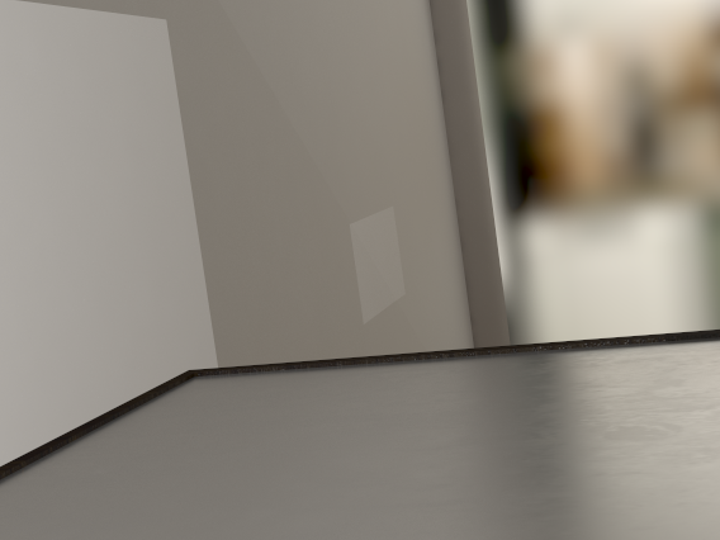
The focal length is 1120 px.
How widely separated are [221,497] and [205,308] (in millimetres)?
1652

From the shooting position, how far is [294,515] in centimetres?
67

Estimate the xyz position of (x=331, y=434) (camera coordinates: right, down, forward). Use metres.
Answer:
(-0.02, 0.12, 0.85)

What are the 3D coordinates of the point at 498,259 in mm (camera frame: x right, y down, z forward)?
(562, -44, 4535)

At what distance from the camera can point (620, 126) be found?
4.29 metres

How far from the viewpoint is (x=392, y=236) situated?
3.68 meters

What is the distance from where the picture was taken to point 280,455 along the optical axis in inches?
32.0

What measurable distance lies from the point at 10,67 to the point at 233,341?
2.89 ft

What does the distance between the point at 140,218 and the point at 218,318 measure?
1.19 ft

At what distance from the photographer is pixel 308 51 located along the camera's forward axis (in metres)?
3.09

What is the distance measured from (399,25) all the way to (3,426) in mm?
2640

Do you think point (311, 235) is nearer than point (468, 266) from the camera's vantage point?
Yes

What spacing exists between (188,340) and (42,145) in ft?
1.89

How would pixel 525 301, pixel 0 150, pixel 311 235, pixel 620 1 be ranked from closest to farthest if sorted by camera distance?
pixel 0 150 < pixel 311 235 < pixel 620 1 < pixel 525 301

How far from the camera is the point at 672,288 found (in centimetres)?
432

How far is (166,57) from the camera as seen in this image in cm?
229

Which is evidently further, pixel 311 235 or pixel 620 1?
pixel 620 1

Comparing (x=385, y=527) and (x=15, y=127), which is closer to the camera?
(x=385, y=527)

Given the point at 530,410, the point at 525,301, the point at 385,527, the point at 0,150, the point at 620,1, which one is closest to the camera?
the point at 385,527

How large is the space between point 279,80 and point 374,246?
0.79 m

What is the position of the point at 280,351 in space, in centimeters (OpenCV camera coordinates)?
(-19, 19, 272)

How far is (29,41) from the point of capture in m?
1.85

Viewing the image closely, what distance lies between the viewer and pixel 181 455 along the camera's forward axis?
852 mm
